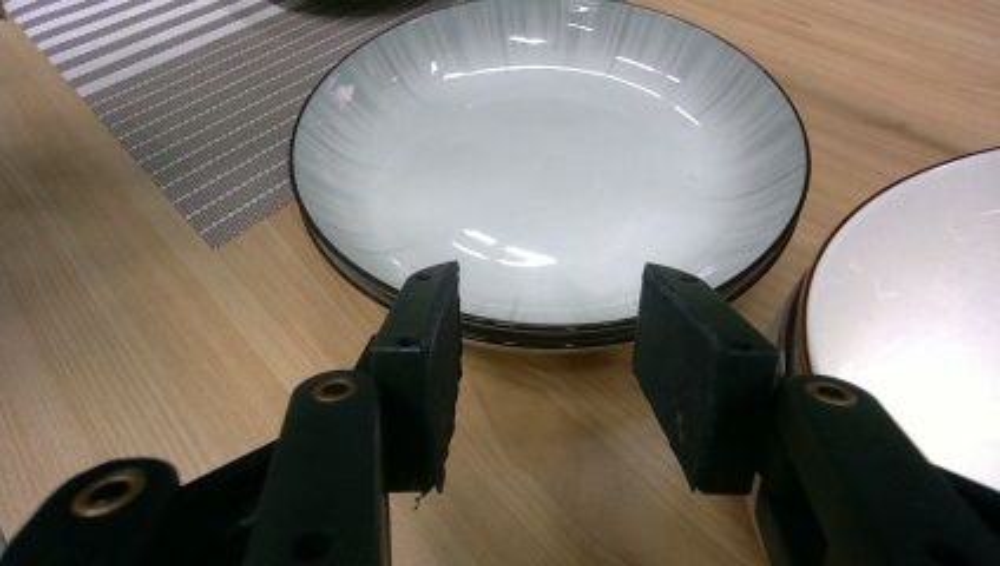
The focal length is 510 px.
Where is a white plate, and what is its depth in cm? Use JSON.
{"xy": [553, 142], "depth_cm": 21.8}
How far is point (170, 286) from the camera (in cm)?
19.3
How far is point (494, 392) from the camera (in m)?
0.163
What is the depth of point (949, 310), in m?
0.099
